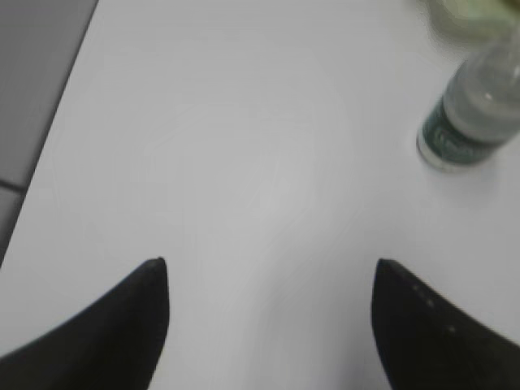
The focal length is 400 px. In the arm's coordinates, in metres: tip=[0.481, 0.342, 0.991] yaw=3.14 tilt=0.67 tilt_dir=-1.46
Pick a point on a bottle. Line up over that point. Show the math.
Bottle: pixel (475, 117)
Where the gripper would land: (286, 301)
Offset right in the image ≈ 0.124 m
Offset up in the image ≈ 0.114 m
Image right, in the arm's axes = (cos(yaw), sin(yaw)) = (cos(3.14), sin(3.14)) = (-1.000, 0.002)
Image up, in the arm's axes = (-sin(yaw), cos(yaw)) = (-0.002, -1.000)
Move = offset right · image right + offset up · image up = 0.124 · (-1.000, 0.002) + 0.114 · (-0.002, -1.000) = (-0.124, -0.114) m
New position = tip + move = (0.481, 0.342) + (-0.124, -0.114) = (0.357, 0.228) m
Distance to move = √((-0.124)² + (-0.114)²) = 0.168 m
Lined up before moving (within 0.02 m)? 0.168 ≥ 0.02, so no
